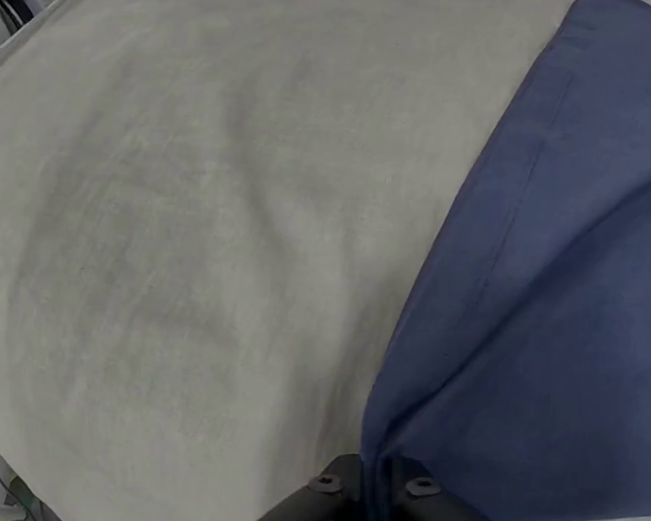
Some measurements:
the spot at pixel (365,142) depth:
17 centimetres.
the spot at pixel (578,422) depth from viewpoint:
11 centimetres.
point-to-point distance the spot at pixel (497,164)–the spot at pixel (365,142):
6 centimetres.
closer one (the spot at pixel (428,141), the spot at pixel (230,314)):
The spot at pixel (230,314).
range to the spot at pixel (497,164):
15 centimetres.
the spot at pixel (76,192) to the spot at pixel (428,141) straight line:
20 centimetres.
the spot at pixel (76,192) depth (from camera):
20 centimetres.
depth reading for the spot at pixel (181,244):
16 centimetres.
